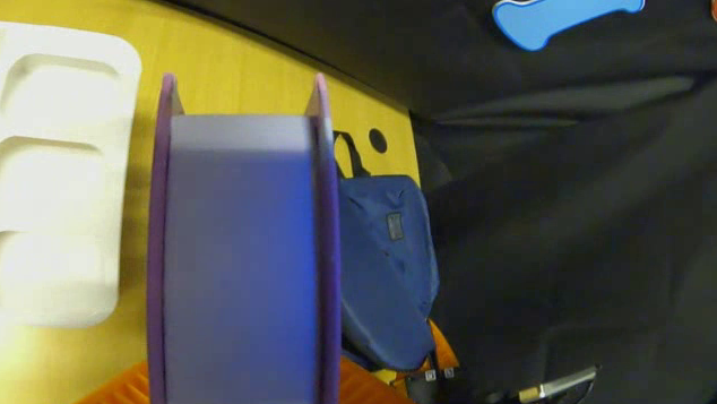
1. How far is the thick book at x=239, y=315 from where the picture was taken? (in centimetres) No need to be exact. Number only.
7
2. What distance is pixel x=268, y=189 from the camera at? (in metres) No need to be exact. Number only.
0.07
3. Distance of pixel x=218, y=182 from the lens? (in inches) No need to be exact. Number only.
3
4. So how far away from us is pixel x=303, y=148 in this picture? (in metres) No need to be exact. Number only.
0.08
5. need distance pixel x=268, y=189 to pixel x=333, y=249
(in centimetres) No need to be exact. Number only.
2
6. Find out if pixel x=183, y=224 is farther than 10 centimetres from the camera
No
